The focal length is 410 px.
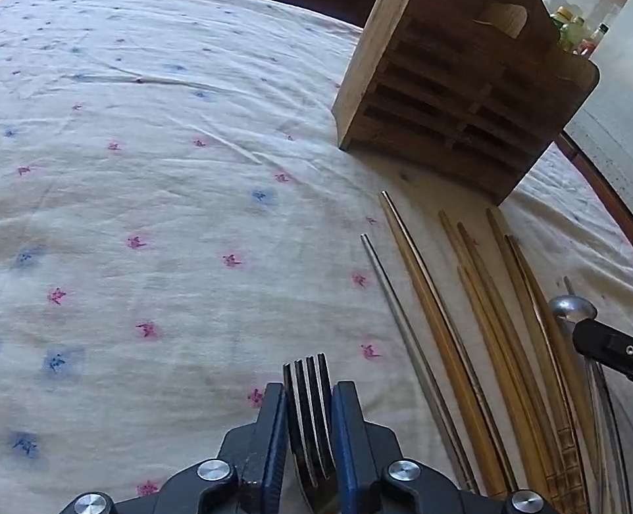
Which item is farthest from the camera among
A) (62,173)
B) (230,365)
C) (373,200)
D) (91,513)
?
(373,200)

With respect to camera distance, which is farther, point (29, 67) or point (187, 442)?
point (29, 67)

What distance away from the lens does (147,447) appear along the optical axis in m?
0.10

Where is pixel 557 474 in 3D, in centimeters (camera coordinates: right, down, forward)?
(11.2, 9.7, 14.3)

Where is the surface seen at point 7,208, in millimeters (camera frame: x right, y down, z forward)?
(-126, -23, 131)

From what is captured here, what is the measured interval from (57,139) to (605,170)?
0.64 meters

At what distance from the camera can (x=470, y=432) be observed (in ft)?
0.48

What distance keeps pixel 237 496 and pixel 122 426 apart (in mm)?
52

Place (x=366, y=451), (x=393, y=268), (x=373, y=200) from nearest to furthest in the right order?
(x=366, y=451), (x=393, y=268), (x=373, y=200)

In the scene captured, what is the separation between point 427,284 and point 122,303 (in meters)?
0.14

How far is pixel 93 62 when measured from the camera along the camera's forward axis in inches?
8.83

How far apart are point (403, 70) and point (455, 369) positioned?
0.17 meters

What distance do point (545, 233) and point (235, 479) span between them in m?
0.32

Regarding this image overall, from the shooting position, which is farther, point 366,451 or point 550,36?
point 550,36

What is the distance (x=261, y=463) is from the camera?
0.08 m

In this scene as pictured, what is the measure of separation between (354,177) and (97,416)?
18.4 centimetres

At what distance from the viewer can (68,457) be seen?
8.9 centimetres

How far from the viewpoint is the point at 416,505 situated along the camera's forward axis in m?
0.06

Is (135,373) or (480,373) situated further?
(480,373)

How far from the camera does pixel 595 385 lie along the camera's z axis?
0.20 meters

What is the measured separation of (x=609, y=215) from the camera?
448 mm

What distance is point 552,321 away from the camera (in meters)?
0.22

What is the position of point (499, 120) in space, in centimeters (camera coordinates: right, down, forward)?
(12.1, -9.3, 24.1)
